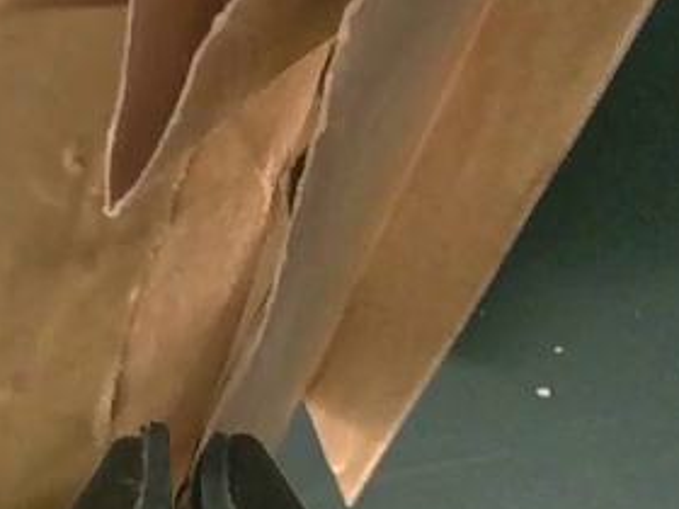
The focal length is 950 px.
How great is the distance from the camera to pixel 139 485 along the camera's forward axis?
81mm

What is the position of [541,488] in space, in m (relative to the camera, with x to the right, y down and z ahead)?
(0.073, 0.086, 0.385)

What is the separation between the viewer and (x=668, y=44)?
1.157 ft

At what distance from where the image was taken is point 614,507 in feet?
1.218

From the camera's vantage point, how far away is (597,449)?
373mm

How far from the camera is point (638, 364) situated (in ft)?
1.194

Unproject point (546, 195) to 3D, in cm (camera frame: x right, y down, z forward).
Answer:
(7.7, -2.3, 37.9)

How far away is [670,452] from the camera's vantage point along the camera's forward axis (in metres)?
0.360

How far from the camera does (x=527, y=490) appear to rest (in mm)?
388

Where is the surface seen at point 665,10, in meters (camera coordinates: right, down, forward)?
(0.113, -0.087, 0.353)

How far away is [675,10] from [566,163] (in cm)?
6.5

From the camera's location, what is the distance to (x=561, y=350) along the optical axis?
1.241 feet

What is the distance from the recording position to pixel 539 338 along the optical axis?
0.383m
